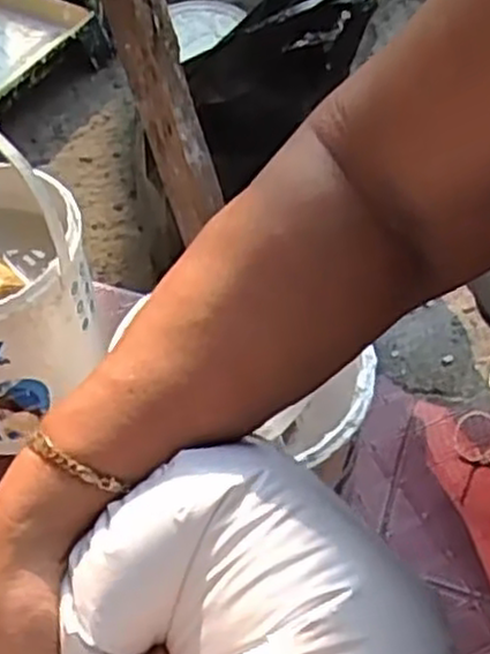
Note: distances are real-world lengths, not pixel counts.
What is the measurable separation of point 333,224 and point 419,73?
67 millimetres

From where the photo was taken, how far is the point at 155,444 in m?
0.343

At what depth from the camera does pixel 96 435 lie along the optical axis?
339mm

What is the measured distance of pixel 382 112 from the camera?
33.0cm

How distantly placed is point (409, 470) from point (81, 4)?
2.574 ft

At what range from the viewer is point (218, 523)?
33.0 cm

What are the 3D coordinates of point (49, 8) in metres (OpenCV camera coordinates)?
(-0.273, -0.443, 1.115)

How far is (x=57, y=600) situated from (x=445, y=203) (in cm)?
22.1

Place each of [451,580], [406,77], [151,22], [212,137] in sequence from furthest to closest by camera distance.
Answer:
[212,137]
[451,580]
[151,22]
[406,77]

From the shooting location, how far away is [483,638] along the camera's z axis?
2.049 feet

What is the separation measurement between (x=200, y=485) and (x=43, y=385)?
1.218ft

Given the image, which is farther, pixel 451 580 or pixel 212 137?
pixel 212 137

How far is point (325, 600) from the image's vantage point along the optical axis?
1.044 ft

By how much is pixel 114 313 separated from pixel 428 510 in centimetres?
35.6

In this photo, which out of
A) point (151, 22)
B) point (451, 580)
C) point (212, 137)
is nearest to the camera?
point (151, 22)

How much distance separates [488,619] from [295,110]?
1.483ft

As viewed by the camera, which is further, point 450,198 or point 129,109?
point 129,109

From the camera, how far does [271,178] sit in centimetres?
35.5

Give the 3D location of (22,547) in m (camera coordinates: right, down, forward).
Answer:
(-0.089, 0.088, 0.329)

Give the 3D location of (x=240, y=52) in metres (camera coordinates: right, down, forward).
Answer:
(-0.004, -0.213, 0.635)

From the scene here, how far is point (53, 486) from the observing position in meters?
0.335

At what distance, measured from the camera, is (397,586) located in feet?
1.094

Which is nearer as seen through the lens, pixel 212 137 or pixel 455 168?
pixel 455 168
